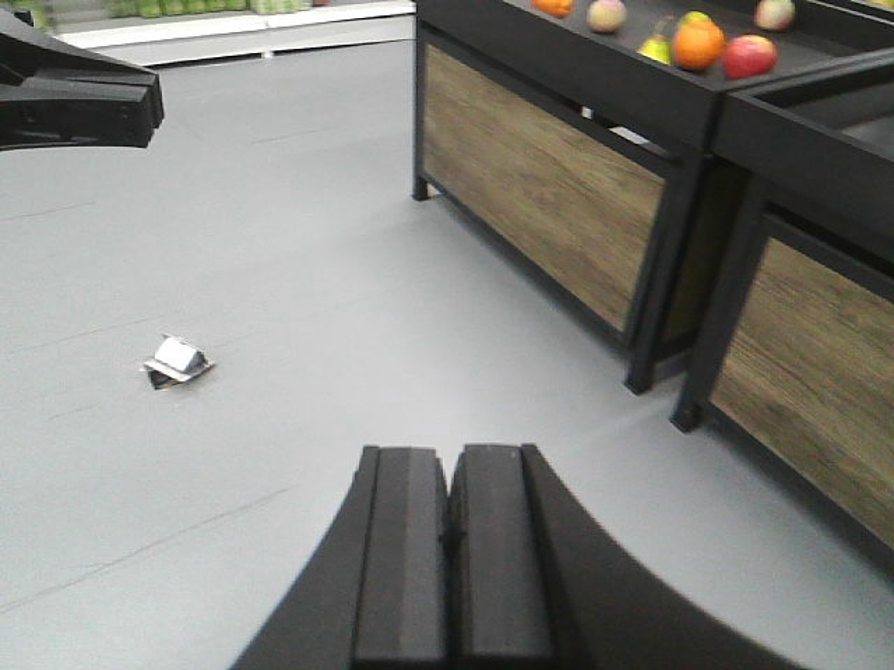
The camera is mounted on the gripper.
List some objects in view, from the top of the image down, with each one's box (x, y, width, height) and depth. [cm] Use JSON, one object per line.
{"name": "black wooden display stand", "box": [413, 0, 481, 392], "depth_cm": 118.8}
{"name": "green pear", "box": [637, 17, 35, 47], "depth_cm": 124.4}
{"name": "orange fruit", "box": [672, 18, 53, 53], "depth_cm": 130.4}
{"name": "red apple", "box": [722, 35, 56, 45], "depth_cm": 124.5}
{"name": "black wooden display stand", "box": [673, 57, 221, 500], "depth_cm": 118.0}

